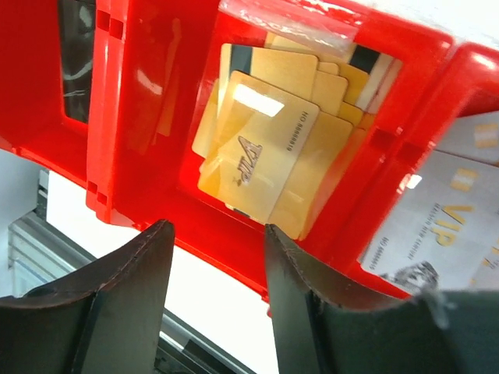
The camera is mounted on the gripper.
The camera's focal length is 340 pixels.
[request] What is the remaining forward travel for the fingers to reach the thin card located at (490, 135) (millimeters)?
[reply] approx. 39 millimeters
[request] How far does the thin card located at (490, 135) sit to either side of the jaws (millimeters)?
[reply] 128 millimeters right
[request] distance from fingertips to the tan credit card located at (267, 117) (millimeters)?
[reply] approx. 79 millimeters
